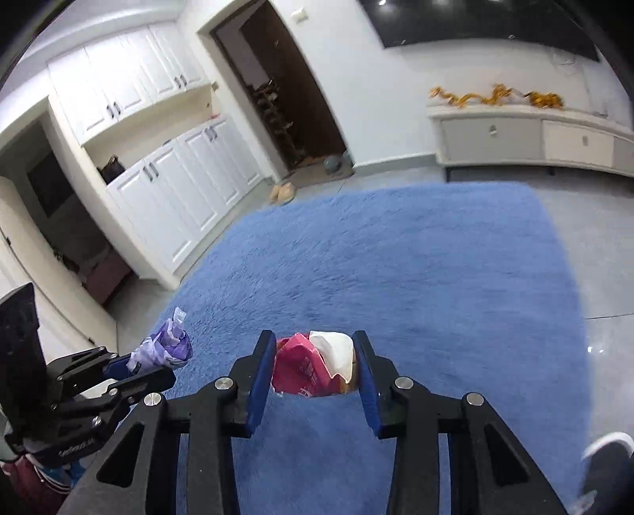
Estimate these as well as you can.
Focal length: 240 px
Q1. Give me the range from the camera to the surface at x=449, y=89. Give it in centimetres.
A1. Approximately 89 centimetres.

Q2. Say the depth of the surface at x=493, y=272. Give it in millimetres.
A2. Depth: 176 millimetres.

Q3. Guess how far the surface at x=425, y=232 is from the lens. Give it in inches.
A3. 10 inches or so.

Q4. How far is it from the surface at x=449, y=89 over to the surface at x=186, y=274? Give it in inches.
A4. I'd say 85 inches.

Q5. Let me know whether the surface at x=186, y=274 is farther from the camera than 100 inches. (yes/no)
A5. no

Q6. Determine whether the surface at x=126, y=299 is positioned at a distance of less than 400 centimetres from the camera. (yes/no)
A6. yes

